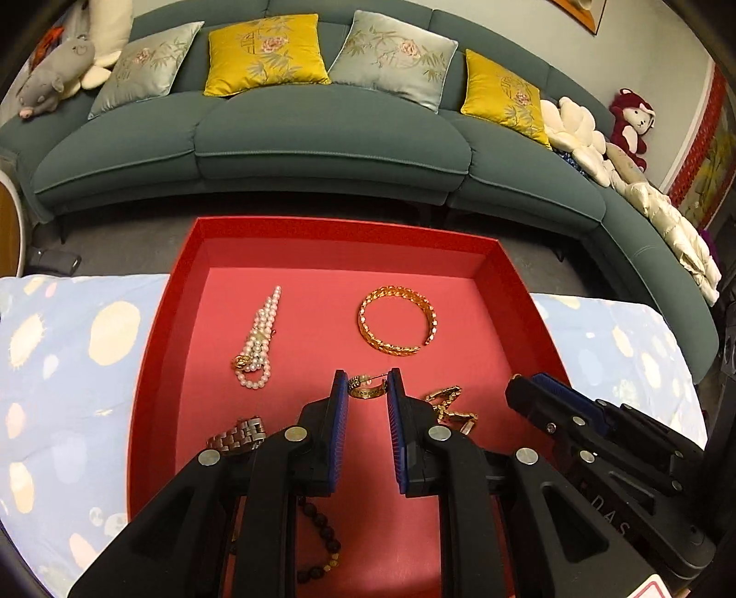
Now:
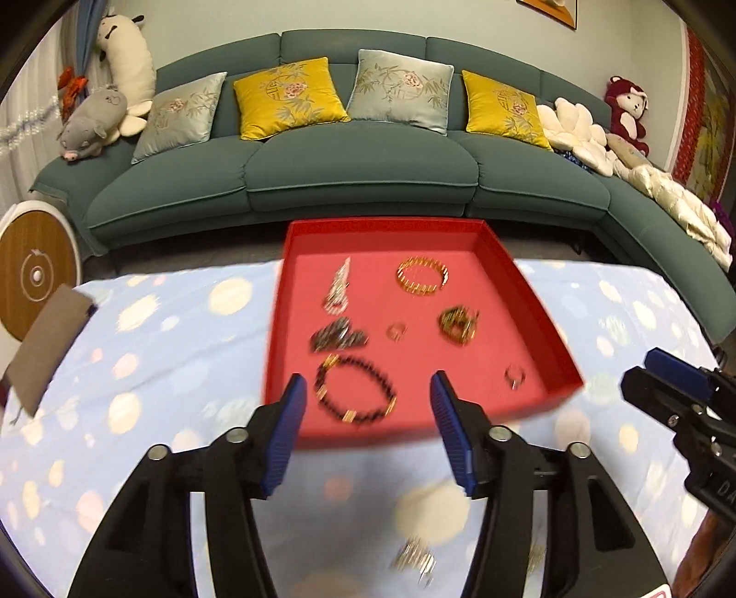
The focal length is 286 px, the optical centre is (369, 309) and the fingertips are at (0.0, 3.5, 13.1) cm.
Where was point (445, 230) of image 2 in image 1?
[437, 245]
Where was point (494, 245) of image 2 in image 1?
[507, 275]
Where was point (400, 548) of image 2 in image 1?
out of view
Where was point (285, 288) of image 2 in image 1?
[160, 337]
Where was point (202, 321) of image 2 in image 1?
[80, 370]
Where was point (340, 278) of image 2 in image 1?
[263, 322]
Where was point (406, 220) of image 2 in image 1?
[380, 227]
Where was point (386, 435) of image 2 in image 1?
out of view
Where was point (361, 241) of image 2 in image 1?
[310, 254]
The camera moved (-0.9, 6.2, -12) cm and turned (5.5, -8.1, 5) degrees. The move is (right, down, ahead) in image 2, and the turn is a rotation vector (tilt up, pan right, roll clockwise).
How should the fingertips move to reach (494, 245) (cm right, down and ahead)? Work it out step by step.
In image 1: (507, 275)
Lens distortion: small
Without the rotation = (507, 275) rotated by (-5.5, 8.1, -5) degrees = (557, 286)
Disparity in x = 557 - 494 = 63 px
Pixels from centre = 557 - 369 = 188 px
Depth = (focal length * move right - pixels from centre * move ahead) / disparity = (286 * (-0.9) - 188 * (-12)) / 63 = (-257.4 - (-2256)) / 63 = 1998.6 / 63 = 31.7 cm
Right of the camera: about 15.1 cm
Down from the camera: about -7.7 cm
From the fingertips = (right, down, depth) - fingertips = (15.1, -7.7, 31.7) - (0.0, 3.5, 13.1) = (15.1, -11.2, 18.6) cm
Is that point where the fingertips would close? no
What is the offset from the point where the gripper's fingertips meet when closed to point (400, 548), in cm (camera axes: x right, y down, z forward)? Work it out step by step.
In image 1: out of view, so can't triangulate
Depth: about 13.8 cm
Right of the camera: about 2.0 cm
Down from the camera: about 15.8 cm
From the fingertips = (right, down, depth) - fingertips = (2.0, 15.8, 13.8) - (0.0, 3.5, 13.1) = (2.0, 12.3, 0.7) cm
Is that point where the fingertips would close? no
